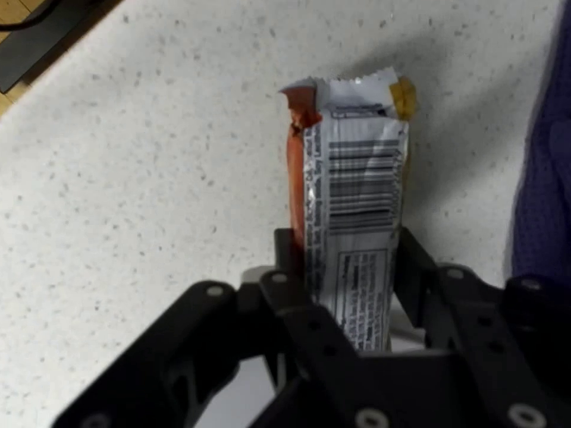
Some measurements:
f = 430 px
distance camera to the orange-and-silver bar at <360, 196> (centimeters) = 15
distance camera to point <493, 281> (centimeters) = 24
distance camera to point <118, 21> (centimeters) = 17
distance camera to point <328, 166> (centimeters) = 14
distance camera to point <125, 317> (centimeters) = 22
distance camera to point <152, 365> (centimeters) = 9
